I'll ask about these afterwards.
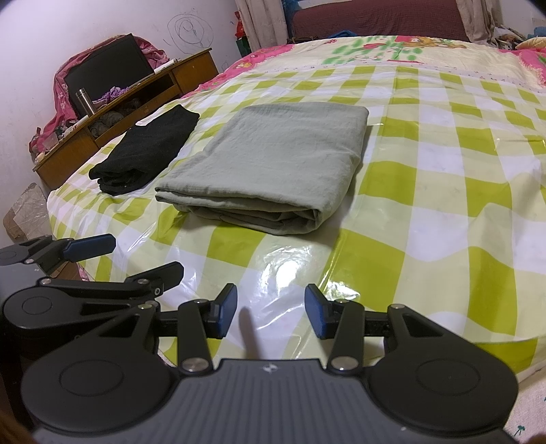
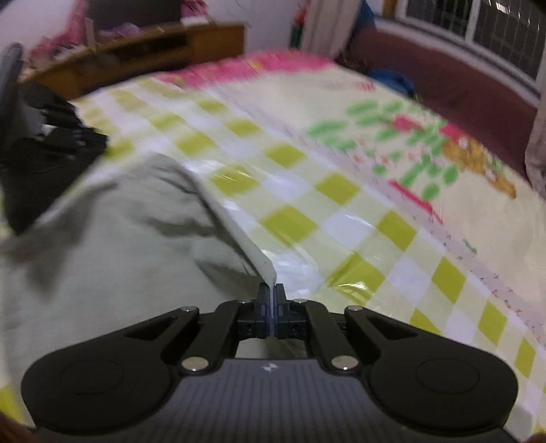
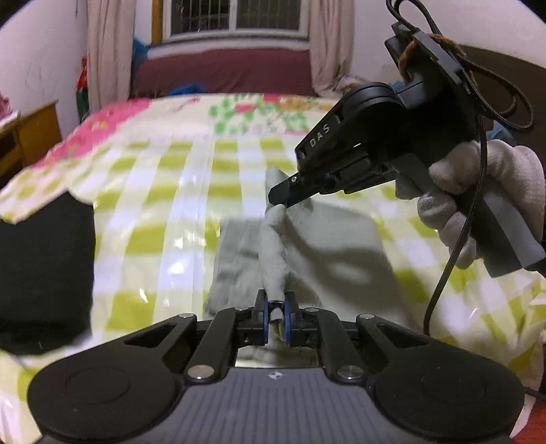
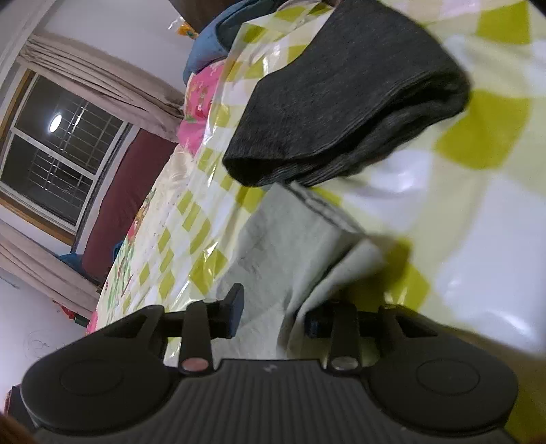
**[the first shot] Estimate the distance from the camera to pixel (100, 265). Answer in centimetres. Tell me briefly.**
Measured from the camera, pixel (100, 265) is 29.5 centimetres away.

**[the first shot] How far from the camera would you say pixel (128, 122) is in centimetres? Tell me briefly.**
Along the camera's viewing axis, pixel (128, 122) is 119.8 centimetres out.

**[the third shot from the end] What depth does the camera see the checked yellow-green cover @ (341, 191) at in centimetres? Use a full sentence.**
The camera sees the checked yellow-green cover @ (341, 191) at a depth of 39.0 centimetres.

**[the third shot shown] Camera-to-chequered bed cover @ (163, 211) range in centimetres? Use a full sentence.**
The z-distance from the camera to the chequered bed cover @ (163, 211) is 36.1 centimetres.

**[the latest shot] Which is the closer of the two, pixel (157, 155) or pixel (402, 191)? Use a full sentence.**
In the comparison between pixel (157, 155) and pixel (402, 191), the closer to the camera is pixel (402, 191).

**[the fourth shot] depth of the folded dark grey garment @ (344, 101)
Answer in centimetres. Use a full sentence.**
The depth of the folded dark grey garment @ (344, 101) is 17.7 centimetres.

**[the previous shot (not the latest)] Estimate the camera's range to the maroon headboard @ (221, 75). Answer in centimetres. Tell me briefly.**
The maroon headboard @ (221, 75) is at a depth of 181.1 centimetres.

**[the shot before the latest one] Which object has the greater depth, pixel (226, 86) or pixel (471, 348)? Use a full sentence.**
Depth comparison of pixel (226, 86) and pixel (471, 348): the farther is pixel (226, 86).

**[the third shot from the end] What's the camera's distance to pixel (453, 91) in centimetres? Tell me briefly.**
From the lens, pixel (453, 91) is about 122.4 centimetres away.

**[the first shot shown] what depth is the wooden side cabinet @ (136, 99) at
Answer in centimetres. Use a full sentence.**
The distance from the camera to the wooden side cabinet @ (136, 99) is 133.2 centimetres.

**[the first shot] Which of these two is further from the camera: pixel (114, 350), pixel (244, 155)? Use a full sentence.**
Seen from the camera, of pixel (114, 350) and pixel (244, 155) the further one is pixel (244, 155).

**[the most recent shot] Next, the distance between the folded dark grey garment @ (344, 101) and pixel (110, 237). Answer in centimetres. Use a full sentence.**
The real-world distance between the folded dark grey garment @ (344, 101) and pixel (110, 237) is approximately 243.8 centimetres.

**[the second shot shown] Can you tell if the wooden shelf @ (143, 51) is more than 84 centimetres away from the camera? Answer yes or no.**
Yes.

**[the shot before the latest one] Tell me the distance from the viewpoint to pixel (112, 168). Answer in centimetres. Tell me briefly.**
Along the camera's viewing axis, pixel (112, 168) is 44.3 centimetres out.

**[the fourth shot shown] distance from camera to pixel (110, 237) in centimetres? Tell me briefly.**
Pixel (110, 237) is at a depth of 205.2 centimetres.

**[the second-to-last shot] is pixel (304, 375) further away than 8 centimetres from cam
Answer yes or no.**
No.

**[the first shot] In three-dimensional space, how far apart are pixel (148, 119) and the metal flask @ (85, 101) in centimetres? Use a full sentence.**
In the real scene, pixel (148, 119) and the metal flask @ (85, 101) are separated by 64.1 centimetres, point to point.

